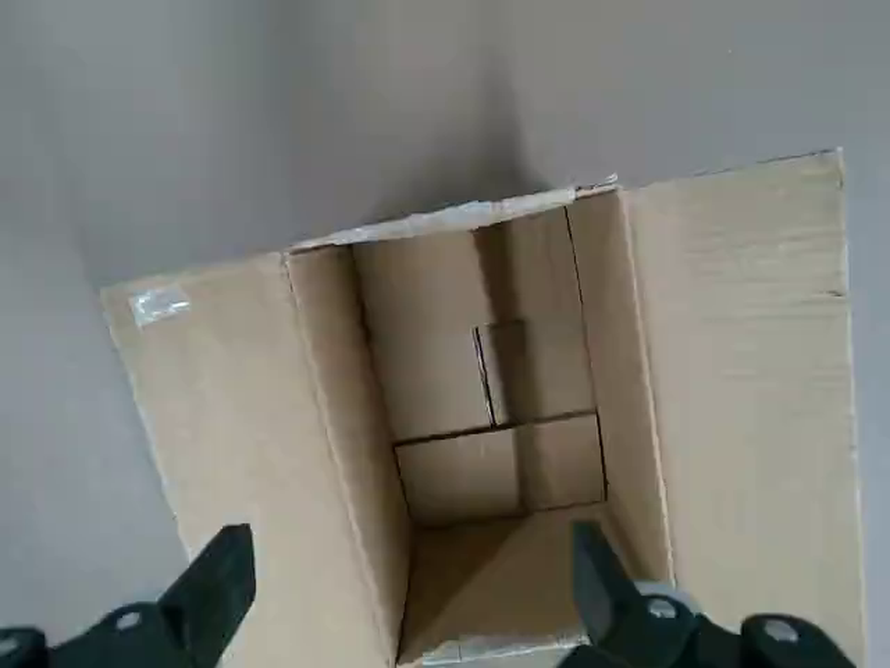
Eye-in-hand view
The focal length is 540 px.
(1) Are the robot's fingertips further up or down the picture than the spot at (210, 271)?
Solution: down
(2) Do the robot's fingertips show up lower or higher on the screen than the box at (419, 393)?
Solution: lower
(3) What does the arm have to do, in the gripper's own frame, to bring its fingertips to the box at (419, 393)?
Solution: 23 mm to the left, 57 mm down and 428 mm forward
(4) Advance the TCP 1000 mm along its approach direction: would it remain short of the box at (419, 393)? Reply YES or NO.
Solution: NO
